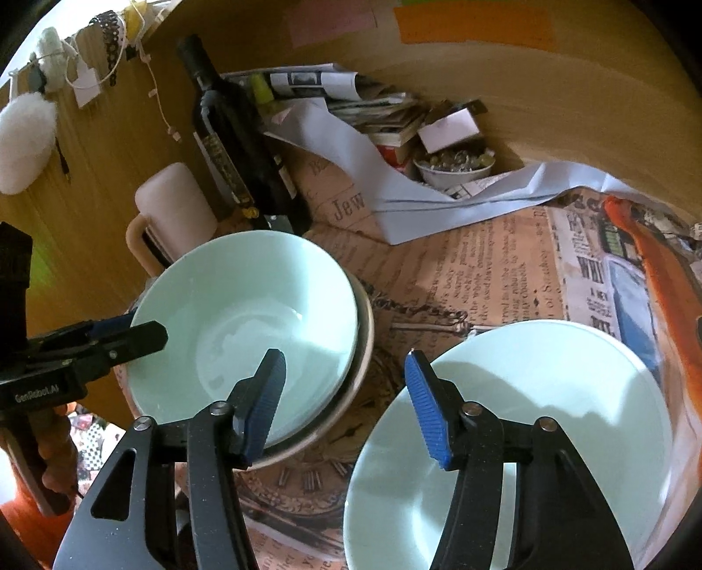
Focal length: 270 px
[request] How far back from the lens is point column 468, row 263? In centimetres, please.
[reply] 22.5 cm
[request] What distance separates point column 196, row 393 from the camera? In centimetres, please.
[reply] 14.9 cm
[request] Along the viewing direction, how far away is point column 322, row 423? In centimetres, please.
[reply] 11.0 cm
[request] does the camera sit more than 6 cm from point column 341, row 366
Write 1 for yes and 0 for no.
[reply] 1
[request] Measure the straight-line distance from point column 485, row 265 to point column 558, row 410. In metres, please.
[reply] 0.141 m
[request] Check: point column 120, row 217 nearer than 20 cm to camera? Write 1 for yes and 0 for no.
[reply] 0
